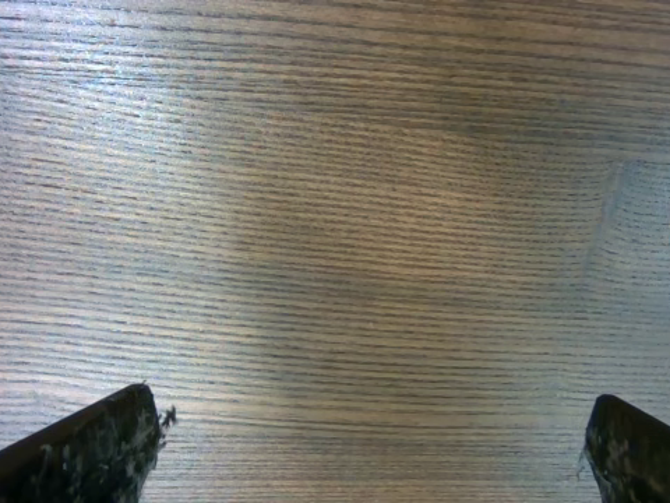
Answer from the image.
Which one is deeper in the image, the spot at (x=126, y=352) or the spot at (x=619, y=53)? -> the spot at (x=126, y=352)
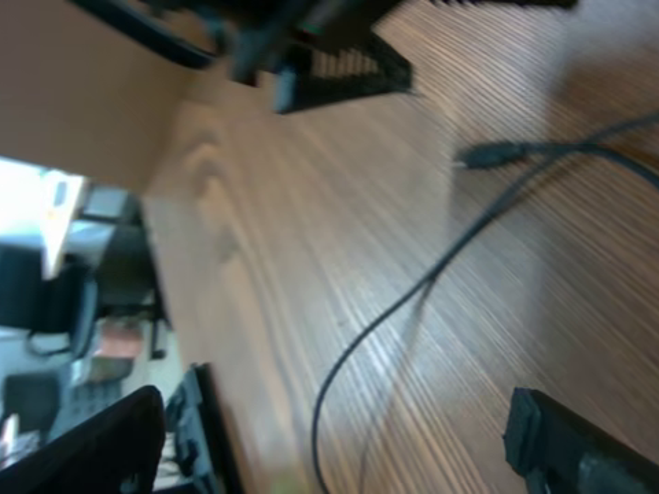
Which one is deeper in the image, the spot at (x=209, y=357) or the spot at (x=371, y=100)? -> the spot at (x=209, y=357)
